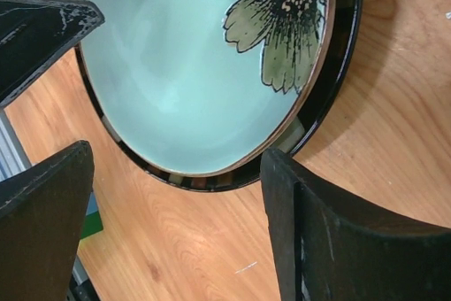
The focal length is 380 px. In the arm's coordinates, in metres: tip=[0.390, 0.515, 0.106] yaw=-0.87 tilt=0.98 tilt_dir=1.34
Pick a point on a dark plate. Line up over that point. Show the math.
Dark plate: pixel (234, 179)
Spot straight below the gripper: (258, 125)
Error right in the picture ~ -0.014 m
Error up in the picture ~ -0.032 m
Picture right, in the arm's axes = (cos(yaw), sin(yaw)) = (cos(-0.87), sin(-0.87)) = (0.645, -0.764)
Picture up, in the arm's axes = (-sin(yaw), cos(yaw)) = (0.764, 0.645)
Move = error right * picture right + error up * picture up = -0.014 * (0.645, -0.764) + (-0.032) * (0.764, 0.645) = (-0.033, -0.010) m
Goal = tip + move = (0.390, 0.515) + (-0.033, -0.010) = (0.357, 0.505) m
Length of the move = sqrt((-0.033)**2 + (-0.010)**2) = 0.034 m
Already lined up (within 0.02 m)? 0.034 >= 0.02, so no
